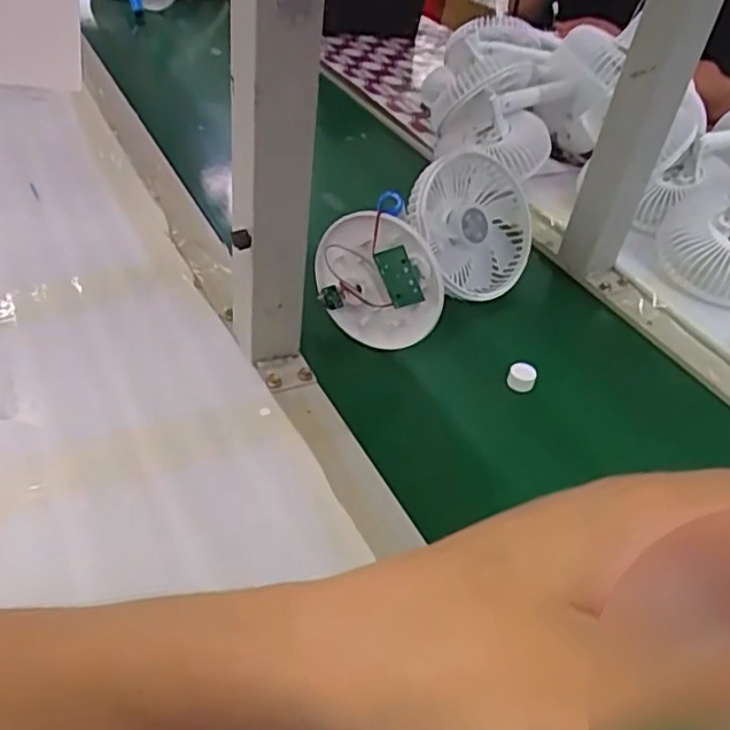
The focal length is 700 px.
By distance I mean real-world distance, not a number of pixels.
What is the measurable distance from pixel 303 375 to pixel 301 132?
185mm

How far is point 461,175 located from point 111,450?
1.234 ft

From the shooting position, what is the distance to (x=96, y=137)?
783 mm

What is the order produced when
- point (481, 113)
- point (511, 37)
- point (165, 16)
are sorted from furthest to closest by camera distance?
point (165, 16)
point (511, 37)
point (481, 113)

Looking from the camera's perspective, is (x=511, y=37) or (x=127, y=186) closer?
(x=127, y=186)

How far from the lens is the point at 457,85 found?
0.740 m

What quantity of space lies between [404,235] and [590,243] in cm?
22.4

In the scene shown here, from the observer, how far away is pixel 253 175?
427 mm

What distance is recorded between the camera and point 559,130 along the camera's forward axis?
0.828 m

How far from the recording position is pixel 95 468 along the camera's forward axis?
419 mm

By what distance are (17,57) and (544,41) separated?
2.279 feet

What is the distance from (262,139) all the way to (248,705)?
32.3 cm

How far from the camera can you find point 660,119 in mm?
574

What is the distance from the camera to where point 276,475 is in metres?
0.440

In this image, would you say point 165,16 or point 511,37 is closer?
point 511,37

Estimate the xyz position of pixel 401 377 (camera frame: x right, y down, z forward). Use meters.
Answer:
(0.037, 0.012, 0.712)

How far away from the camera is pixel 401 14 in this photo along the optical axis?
107.5 cm

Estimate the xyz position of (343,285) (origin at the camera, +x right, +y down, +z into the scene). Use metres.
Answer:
(-0.017, -0.063, 0.550)

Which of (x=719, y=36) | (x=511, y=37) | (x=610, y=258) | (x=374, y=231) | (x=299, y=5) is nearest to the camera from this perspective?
(x=299, y=5)

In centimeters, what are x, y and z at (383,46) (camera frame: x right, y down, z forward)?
(2.9, -49.0, 107.2)

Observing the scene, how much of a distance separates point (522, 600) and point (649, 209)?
0.665 metres

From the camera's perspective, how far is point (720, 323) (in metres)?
0.643

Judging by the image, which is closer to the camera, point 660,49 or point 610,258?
point 660,49
